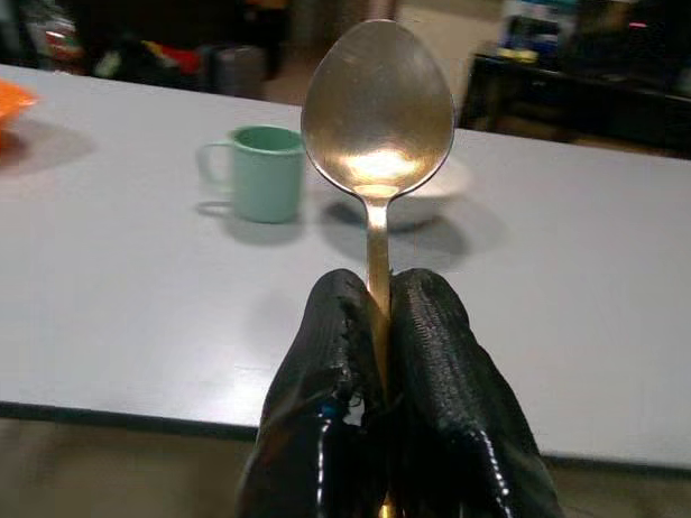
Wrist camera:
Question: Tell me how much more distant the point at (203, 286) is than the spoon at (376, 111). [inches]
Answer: 9 in

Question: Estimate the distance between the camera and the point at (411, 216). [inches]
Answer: 18 in

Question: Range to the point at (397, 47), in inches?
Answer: 5 in

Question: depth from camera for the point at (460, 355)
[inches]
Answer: 3 in

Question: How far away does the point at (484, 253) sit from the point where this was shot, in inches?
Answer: 18 in

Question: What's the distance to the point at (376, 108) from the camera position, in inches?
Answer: 5 in

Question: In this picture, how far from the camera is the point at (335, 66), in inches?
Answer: 5 in

